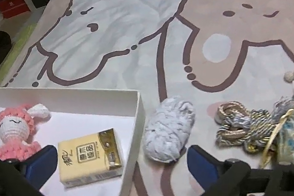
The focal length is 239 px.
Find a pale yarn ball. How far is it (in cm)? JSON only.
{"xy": [166, 128], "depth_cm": 24.8}
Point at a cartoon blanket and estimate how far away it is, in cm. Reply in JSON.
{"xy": [120, 35], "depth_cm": 44.4}
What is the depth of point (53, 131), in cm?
32.7
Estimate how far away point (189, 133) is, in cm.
26.8
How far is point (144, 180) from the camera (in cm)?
25.1
